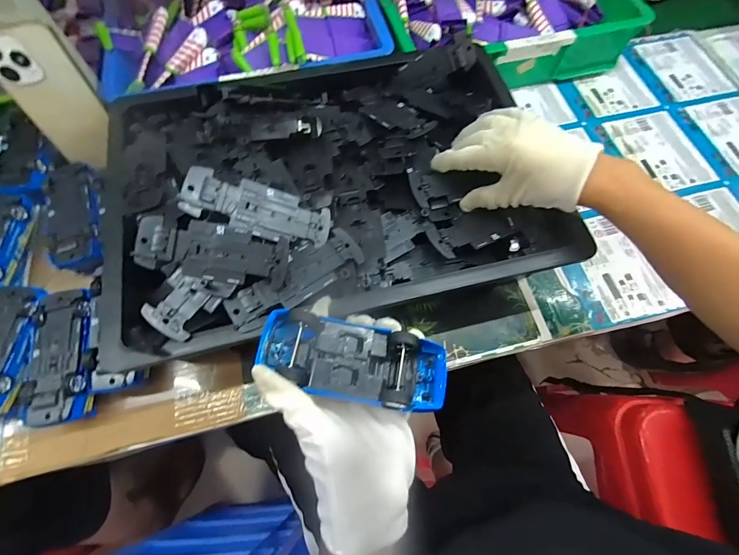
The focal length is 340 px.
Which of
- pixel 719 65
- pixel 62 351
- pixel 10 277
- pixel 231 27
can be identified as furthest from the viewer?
pixel 719 65

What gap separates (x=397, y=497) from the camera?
235 millimetres

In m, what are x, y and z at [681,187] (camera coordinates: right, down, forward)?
(0.433, -0.125, 0.477)

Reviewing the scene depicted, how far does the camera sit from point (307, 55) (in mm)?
433

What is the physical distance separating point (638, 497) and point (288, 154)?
71.2 cm

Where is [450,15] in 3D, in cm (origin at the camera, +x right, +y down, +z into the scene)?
(11.6, -37.7, 49.5)

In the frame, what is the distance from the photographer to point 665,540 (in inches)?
8.45

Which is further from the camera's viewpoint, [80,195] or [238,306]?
[80,195]

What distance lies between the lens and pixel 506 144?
0.30 meters

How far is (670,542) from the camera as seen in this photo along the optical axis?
0.21 meters

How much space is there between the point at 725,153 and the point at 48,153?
939 mm

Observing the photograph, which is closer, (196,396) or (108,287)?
(108,287)

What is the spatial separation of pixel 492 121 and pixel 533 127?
0.04 metres

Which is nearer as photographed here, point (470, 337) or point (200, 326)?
point (200, 326)

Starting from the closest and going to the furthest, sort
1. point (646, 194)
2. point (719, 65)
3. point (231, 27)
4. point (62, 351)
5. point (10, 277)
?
point (646, 194), point (62, 351), point (10, 277), point (231, 27), point (719, 65)

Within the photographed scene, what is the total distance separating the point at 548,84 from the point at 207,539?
991mm

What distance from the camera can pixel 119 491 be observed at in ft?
2.65

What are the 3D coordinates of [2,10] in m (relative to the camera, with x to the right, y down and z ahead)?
(-0.353, -0.257, 0.331)

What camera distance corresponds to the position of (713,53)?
0.58 m

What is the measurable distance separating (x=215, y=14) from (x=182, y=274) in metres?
0.38

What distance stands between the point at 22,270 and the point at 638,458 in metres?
0.90

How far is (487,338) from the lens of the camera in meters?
0.39

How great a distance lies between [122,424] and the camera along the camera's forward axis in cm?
35.0
